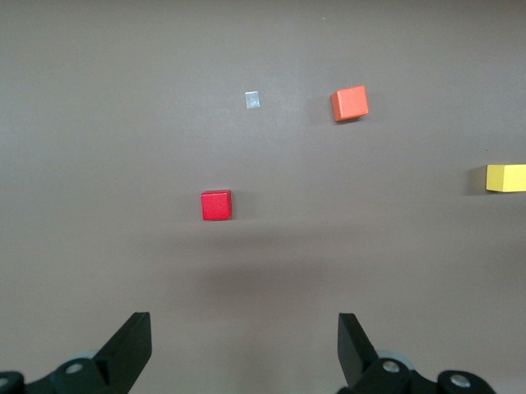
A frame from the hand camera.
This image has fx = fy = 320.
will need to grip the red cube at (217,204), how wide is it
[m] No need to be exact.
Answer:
0.06 meters.
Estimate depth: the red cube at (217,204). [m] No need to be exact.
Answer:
0.57 meters.
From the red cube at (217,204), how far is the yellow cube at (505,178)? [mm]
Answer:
528 millimeters.
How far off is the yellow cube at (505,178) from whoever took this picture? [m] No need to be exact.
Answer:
0.58 meters.
